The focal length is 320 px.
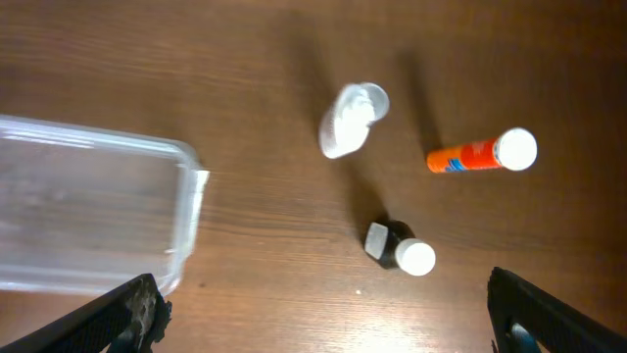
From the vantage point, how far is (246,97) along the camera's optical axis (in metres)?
0.372

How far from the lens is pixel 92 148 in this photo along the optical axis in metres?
0.351

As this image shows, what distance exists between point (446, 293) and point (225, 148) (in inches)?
12.70

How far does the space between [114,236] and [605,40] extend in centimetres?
68.0

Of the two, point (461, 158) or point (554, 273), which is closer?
point (461, 158)

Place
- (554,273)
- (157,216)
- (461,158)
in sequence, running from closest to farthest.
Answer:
1. (461,158)
2. (157,216)
3. (554,273)

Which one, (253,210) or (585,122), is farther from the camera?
(585,122)

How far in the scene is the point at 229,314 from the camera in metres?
0.363

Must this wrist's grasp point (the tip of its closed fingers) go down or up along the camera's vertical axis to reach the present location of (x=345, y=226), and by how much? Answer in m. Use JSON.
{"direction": "down", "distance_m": 0.026}

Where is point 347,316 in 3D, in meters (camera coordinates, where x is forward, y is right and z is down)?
(0.379, 0.044, 0.169)

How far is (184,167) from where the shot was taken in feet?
1.191

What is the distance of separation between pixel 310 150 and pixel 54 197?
28.7cm

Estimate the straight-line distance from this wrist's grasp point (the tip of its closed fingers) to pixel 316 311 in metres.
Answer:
0.308

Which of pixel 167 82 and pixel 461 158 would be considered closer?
pixel 461 158

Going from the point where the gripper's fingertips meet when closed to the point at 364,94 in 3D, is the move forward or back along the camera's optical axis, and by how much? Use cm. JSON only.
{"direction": "forward", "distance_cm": 16.2}

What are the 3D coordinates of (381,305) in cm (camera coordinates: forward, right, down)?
(38.5, 8.6, 15.8)

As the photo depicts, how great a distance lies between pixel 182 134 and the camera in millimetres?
362

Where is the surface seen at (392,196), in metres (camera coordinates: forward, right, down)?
(0.390, 0.100, 0.026)

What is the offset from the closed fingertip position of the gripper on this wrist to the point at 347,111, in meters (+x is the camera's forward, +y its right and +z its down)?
(0.173, 0.031, -0.089)

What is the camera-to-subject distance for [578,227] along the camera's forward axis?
0.420 metres

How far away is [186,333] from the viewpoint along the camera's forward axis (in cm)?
35.8

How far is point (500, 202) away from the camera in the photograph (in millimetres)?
407

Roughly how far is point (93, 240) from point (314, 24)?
0.356 meters

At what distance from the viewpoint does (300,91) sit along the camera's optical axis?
1.244ft

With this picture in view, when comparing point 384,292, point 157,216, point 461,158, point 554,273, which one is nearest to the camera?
point 461,158

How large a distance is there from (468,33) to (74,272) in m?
0.551

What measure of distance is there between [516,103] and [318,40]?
271 mm
